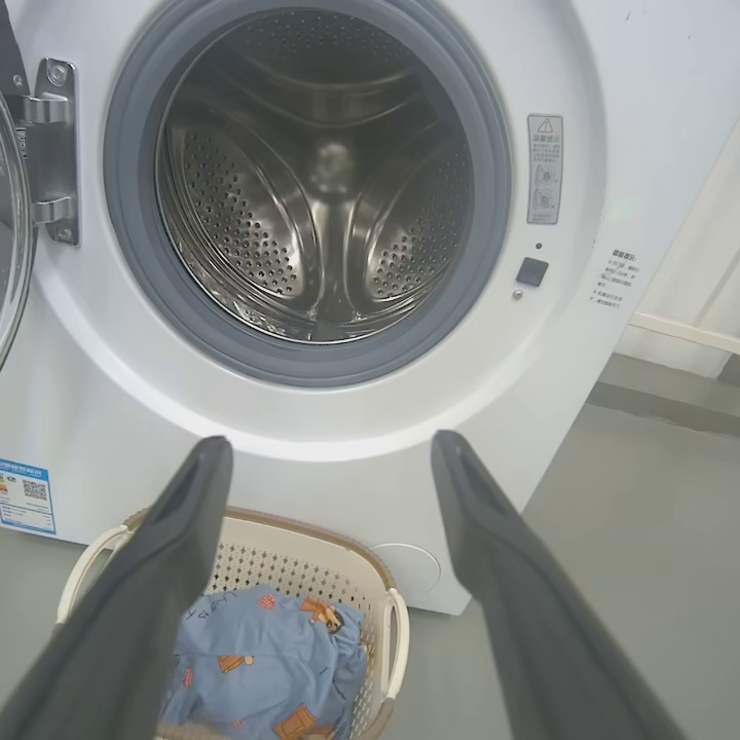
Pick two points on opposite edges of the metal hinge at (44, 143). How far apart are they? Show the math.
True size ≈ 11.8 cm
Edge pixels: (42, 60), (47, 228)
Size in pixels = √((47 − 42)² + (228 − 60)²) = 168 px
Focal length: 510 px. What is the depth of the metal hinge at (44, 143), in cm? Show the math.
Distance from the camera = focal length × true size ÷ size in pixels = 510 × 11.8 ÷ 168 = 35.8 cm
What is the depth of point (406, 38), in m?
0.343
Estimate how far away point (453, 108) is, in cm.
36.9
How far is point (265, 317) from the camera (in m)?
0.474
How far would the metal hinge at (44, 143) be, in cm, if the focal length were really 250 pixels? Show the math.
Distance from the camera = focal length × true size ÷ size in pixels = 250 × 11.8 ÷ 168 = 17.6 cm
